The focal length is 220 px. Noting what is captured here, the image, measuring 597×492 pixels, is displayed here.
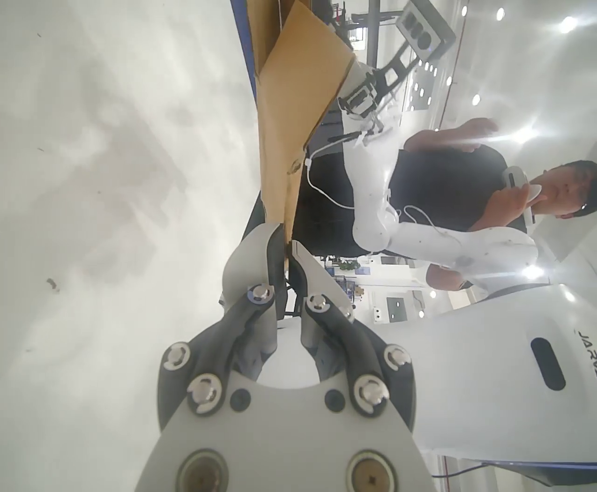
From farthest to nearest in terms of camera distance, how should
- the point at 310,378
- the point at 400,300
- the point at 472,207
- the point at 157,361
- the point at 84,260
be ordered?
the point at 400,300
the point at 472,207
the point at 310,378
the point at 157,361
the point at 84,260

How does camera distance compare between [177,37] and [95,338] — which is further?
[177,37]

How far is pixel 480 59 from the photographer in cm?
434.9

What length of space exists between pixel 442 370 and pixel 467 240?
0.309m

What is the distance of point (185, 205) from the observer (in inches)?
11.13

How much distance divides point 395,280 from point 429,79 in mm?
5111

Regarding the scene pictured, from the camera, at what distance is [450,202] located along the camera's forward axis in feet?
2.315

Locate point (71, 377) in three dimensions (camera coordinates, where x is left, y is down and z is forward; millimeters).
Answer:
(160, 96, 149)

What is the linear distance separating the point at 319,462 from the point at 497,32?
6.982 m

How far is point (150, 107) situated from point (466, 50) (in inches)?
294.98

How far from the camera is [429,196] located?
724 mm

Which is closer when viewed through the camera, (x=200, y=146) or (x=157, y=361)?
(x=157, y=361)

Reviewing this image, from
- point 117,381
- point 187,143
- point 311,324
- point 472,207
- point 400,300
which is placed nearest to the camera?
point 311,324

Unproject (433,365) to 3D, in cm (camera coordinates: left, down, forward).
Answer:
(-22.7, 19.0, 34.1)

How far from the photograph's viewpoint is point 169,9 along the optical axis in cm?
23.6

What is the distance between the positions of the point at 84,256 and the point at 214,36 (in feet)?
1.264

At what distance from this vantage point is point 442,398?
313 mm

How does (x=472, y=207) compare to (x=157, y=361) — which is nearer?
(x=157, y=361)

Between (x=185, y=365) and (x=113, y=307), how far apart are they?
0.558 feet

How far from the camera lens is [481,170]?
70.9 cm

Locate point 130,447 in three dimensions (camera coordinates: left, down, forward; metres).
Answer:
(0.150, 0.190, 0.192)

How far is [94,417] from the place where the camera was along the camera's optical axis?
16.3 cm

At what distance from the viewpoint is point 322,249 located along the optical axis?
0.853 m
